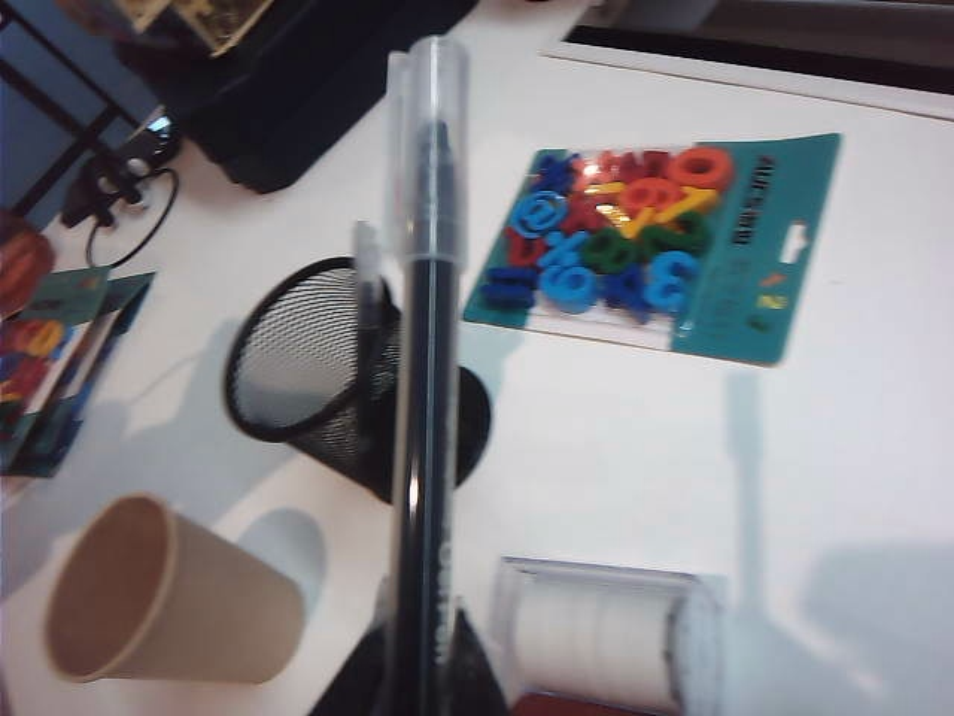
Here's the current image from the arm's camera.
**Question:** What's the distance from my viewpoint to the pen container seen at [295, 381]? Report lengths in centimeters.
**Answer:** Somewhere near 33 cm.

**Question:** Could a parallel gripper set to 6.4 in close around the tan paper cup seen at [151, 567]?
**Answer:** yes

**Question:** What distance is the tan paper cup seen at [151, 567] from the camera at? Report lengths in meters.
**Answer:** It's roughly 0.32 m from the lens.

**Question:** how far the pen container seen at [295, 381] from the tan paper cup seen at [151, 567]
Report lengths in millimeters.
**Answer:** About 110 mm.

